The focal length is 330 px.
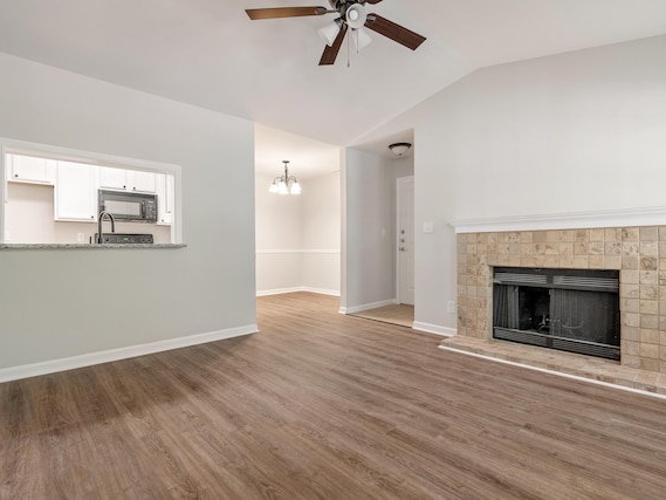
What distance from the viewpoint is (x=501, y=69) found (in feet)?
11.3

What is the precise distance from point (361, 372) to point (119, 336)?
7.49 feet

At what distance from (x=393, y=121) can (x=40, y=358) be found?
448 centimetres

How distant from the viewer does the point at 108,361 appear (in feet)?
10.2

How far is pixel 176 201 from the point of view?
352 cm

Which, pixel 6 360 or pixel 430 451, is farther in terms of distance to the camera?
pixel 6 360

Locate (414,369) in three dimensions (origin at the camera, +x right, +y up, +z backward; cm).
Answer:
(70, -101, -280)

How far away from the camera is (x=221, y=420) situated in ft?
6.60

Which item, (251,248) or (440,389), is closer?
(440,389)

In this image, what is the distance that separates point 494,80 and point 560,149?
41.0 inches

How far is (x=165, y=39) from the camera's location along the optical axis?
107 inches

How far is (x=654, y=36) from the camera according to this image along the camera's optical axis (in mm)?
2609

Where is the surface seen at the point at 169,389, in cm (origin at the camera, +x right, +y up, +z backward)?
(-121, -103, -249)

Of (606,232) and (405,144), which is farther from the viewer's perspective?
(405,144)

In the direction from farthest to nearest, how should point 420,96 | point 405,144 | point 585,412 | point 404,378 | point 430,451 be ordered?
point 405,144 → point 420,96 → point 404,378 → point 585,412 → point 430,451

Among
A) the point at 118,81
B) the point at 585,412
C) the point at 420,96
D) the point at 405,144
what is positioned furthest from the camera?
the point at 405,144

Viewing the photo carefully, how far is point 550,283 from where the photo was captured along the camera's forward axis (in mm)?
3163

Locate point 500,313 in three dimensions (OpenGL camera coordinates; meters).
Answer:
(1.79, -0.68, -3.51)

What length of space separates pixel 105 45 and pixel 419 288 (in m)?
3.87

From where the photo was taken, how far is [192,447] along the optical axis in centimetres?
175

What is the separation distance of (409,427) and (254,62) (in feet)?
10.6

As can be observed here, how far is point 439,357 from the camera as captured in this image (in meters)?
3.10

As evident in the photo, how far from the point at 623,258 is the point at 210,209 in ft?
13.0
